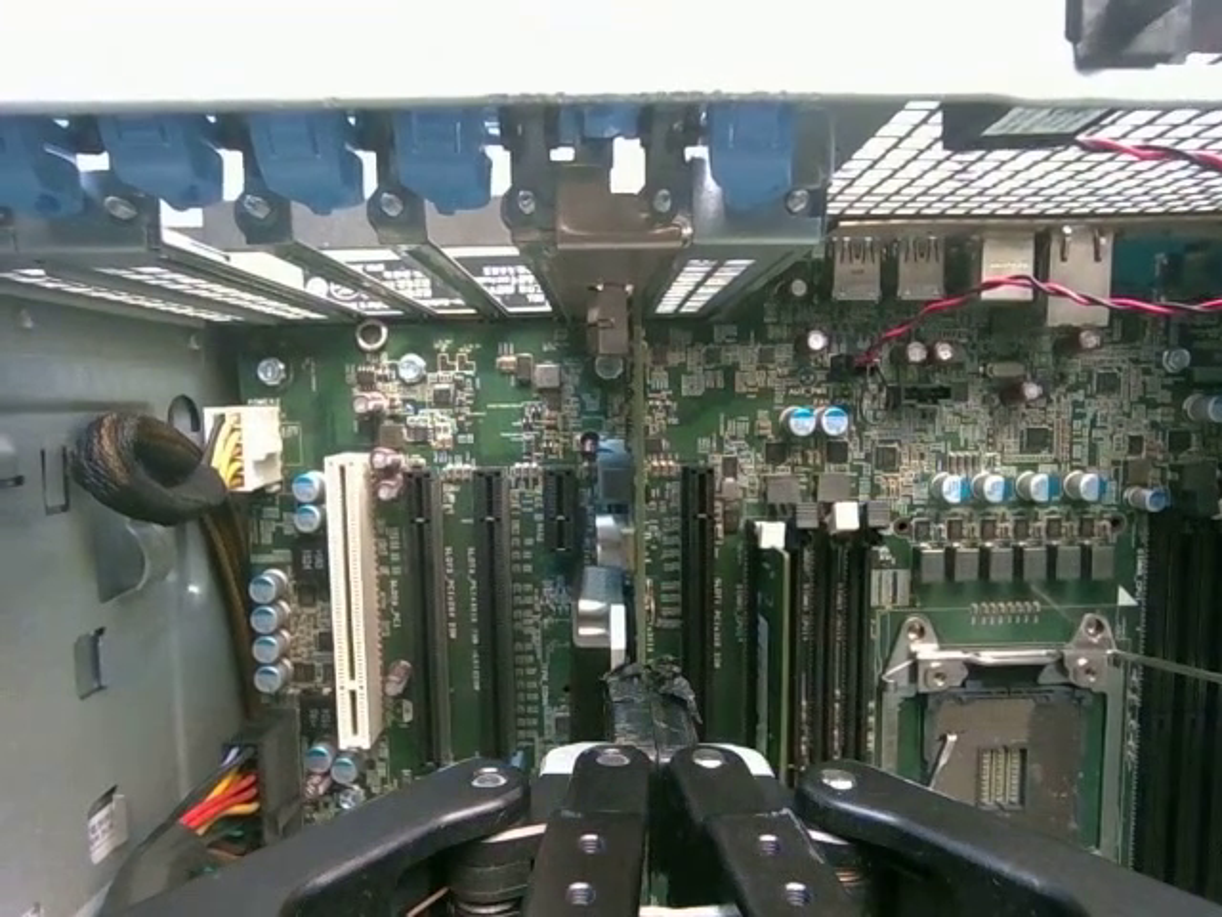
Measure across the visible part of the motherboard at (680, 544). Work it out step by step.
Physical size ≈ 27.4 cm
Endpoints: (253, 522), (1145, 568)
Apparent size = sqrt((1145 - 253)^2 + (568 - 522)^2) = 893 px
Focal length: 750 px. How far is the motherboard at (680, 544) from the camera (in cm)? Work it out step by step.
Distance from the camera = focal length * physical size / apparent size = 750 * 27.4 / 893 = 23.0 cm
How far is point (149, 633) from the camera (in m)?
0.191
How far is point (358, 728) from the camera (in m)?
0.221
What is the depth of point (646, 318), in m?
0.221
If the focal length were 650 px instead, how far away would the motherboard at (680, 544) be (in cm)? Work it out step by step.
Distance from the camera = focal length * physical size / apparent size = 650 * 27.4 / 893 = 19.9 cm
